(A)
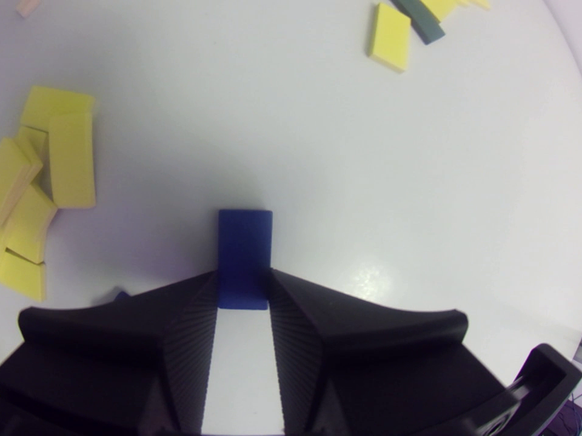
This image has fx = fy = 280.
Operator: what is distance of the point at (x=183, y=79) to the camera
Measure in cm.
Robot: 10.4
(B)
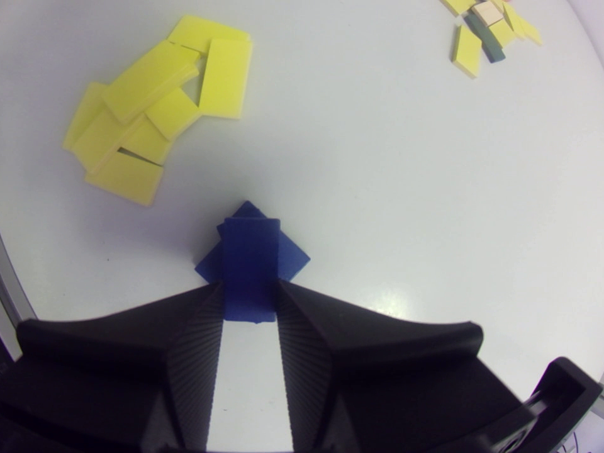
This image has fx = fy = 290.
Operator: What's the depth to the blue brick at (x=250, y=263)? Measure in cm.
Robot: 13.0
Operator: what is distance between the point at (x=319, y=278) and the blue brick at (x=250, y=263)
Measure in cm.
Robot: 3.9
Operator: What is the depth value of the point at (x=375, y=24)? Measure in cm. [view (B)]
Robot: 14.4
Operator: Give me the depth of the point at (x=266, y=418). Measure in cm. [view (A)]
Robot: 12.9
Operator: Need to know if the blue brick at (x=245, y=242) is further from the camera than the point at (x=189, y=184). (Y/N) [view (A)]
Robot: Y
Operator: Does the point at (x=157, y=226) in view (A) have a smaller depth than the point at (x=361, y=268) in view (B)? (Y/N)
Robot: Y
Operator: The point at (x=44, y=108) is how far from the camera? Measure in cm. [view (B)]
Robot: 11.2
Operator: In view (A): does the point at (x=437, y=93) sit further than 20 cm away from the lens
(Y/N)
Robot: N
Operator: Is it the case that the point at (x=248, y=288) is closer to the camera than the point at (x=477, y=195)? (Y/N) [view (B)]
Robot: Y
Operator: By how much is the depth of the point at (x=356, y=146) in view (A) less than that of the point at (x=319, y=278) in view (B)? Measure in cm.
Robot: 2.4
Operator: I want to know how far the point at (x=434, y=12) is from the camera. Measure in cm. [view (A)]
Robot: 12.5
